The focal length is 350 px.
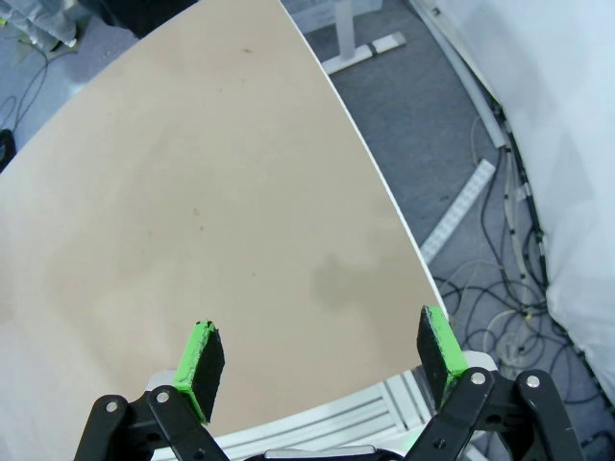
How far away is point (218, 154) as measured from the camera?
42.7 cm

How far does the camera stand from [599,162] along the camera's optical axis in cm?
65.8

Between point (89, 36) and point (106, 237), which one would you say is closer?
point (106, 237)

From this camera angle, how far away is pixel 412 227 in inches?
44.87

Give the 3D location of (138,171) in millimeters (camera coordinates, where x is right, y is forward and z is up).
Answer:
(-239, 444, 93)

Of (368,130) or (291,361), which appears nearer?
(291,361)

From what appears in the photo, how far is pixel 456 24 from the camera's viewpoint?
39.92 inches

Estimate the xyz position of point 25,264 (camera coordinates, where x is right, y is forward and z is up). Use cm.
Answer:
(-51.7, 48.4, -5.0)

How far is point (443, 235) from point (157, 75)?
3.217 feet

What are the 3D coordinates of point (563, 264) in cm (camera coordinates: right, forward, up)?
(86.5, 95.4, -9.3)

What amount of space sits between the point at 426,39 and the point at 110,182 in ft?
3.990

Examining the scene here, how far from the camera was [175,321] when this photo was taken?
0.436 metres

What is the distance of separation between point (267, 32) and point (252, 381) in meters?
0.470

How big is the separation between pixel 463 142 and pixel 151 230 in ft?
3.498

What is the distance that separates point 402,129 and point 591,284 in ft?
2.732

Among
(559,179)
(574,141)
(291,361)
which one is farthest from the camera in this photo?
(559,179)

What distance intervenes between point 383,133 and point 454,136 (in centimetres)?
25.3

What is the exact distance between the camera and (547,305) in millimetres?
1061

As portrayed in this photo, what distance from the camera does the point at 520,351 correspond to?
3.493 feet

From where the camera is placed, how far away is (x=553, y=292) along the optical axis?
3.431 feet

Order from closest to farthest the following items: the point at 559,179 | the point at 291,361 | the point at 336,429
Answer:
the point at 291,361, the point at 336,429, the point at 559,179

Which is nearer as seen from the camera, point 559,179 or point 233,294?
point 233,294

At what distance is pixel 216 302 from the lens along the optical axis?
428 mm
